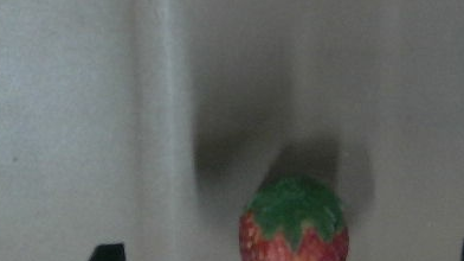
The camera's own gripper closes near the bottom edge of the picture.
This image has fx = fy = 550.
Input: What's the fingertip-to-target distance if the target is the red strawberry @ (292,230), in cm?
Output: 1.5 cm away.
